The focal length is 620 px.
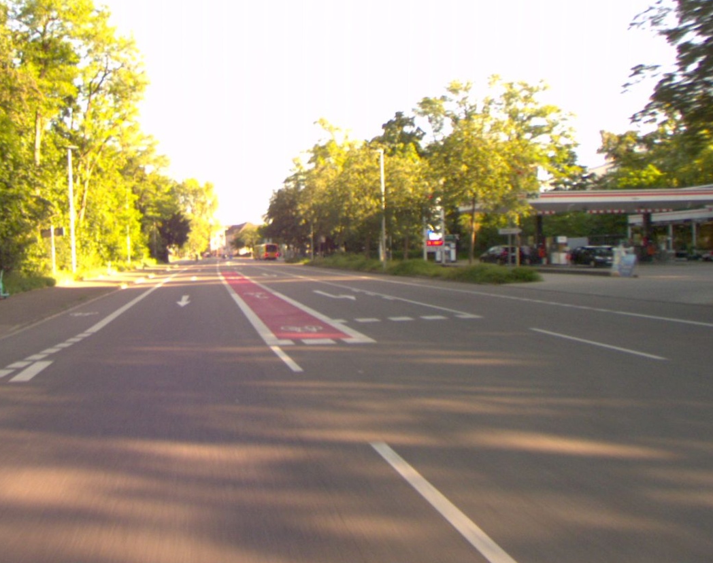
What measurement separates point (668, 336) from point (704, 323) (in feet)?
9.00

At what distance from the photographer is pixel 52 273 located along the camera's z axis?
97.5 ft

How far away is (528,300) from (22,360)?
14897 millimetres

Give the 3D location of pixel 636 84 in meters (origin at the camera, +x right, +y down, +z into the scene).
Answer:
(5.47, -4.14, 14.88)

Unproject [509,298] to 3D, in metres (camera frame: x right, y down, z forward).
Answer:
(4.22, 0.48, 20.95)

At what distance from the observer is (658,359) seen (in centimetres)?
997

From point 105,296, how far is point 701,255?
165ft

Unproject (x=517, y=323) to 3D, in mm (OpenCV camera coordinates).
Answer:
(2947, 834, 13933)

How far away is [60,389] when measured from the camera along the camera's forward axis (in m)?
7.11

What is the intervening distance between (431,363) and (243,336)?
3.92 meters

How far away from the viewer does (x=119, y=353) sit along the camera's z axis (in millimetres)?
9967

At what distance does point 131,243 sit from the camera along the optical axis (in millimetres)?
60331

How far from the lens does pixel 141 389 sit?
7284 mm

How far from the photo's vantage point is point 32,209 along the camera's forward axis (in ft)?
75.2

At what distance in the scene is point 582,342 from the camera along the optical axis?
455 inches

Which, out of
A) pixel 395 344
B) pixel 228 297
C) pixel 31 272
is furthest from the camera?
pixel 31 272

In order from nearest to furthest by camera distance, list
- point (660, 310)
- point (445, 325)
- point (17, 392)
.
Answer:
point (17, 392) < point (445, 325) < point (660, 310)

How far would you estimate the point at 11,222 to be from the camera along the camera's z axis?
23202 millimetres

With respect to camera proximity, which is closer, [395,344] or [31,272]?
[395,344]

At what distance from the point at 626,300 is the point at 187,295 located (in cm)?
1425

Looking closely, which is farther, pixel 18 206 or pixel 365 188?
pixel 365 188

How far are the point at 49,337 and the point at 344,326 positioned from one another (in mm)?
6284

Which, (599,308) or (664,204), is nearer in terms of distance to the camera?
(599,308)
